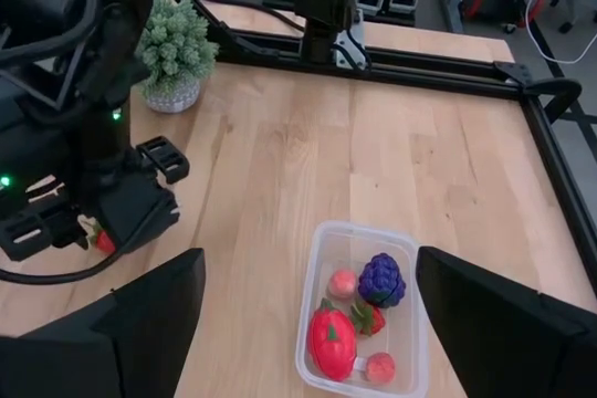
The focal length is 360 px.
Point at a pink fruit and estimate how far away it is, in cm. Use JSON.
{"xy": [380, 363], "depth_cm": 35.3}
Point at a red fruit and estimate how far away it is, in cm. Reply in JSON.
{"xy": [332, 332], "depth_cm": 33.8}
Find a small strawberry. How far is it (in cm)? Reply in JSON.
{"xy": [366, 314], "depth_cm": 36.6}
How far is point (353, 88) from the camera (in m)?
0.61
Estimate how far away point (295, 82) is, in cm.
60.8
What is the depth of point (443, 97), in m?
0.61
